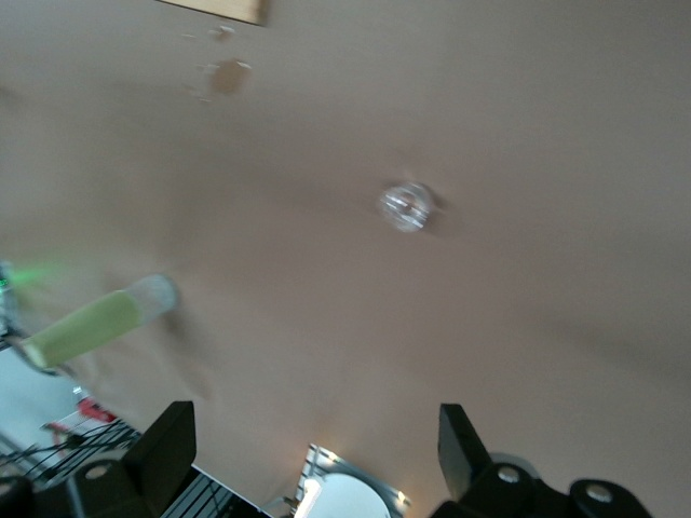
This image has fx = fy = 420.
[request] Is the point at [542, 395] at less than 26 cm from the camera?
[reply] no
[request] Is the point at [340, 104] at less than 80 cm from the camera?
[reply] yes
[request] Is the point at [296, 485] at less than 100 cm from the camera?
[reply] yes
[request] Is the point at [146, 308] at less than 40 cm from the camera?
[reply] no
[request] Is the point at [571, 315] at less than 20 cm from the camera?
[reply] no
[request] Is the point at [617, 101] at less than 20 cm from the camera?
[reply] no
